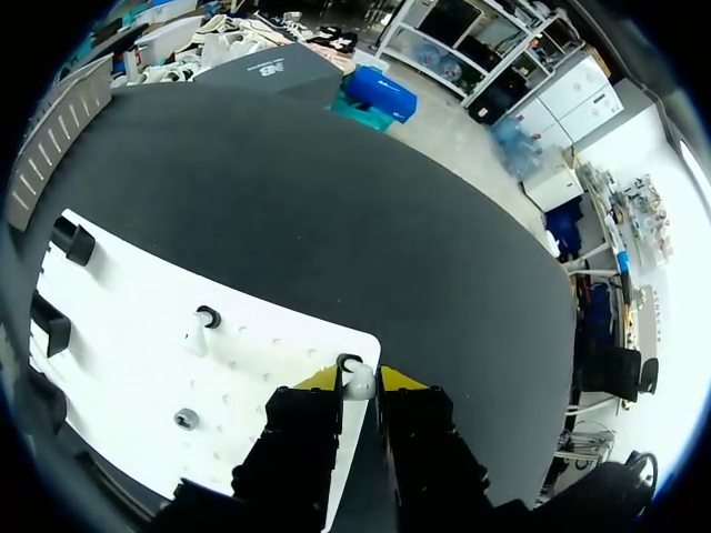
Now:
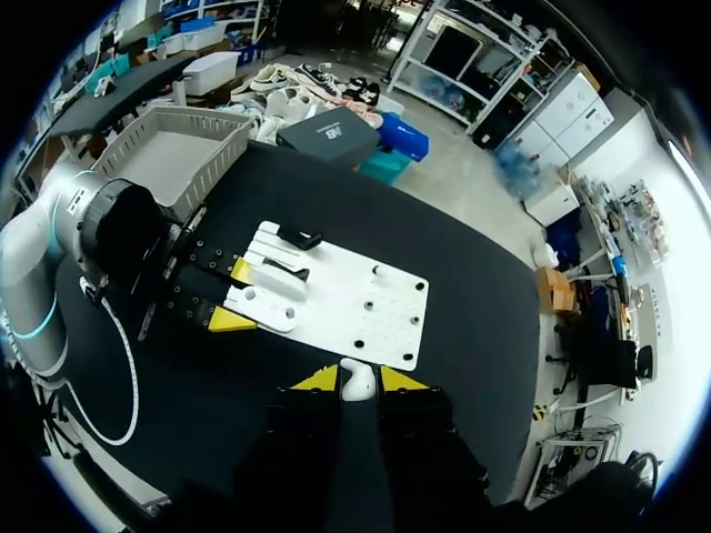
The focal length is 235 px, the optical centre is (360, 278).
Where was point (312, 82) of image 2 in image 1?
[268, 28]
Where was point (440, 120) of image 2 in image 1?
[433, 90]
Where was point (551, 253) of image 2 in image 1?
[552, 242]
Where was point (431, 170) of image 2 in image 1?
[419, 138]
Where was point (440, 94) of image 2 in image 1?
[434, 63]
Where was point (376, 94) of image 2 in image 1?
[351, 42]
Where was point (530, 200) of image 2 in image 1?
[530, 181]
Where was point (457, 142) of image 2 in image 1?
[450, 114]
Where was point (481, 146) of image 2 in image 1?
[477, 119]
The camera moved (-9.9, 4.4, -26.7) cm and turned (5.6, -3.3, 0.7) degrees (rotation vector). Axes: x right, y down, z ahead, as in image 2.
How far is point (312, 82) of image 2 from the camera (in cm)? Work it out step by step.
In image 1: (268, 28)
Lens distortion: too large to triangulate
Estimated depth ≈ 77.7 cm
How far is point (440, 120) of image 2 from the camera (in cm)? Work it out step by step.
In image 1: (433, 90)
Lens distortion: too large to triangulate
Estimated depth ≈ 230.7 cm
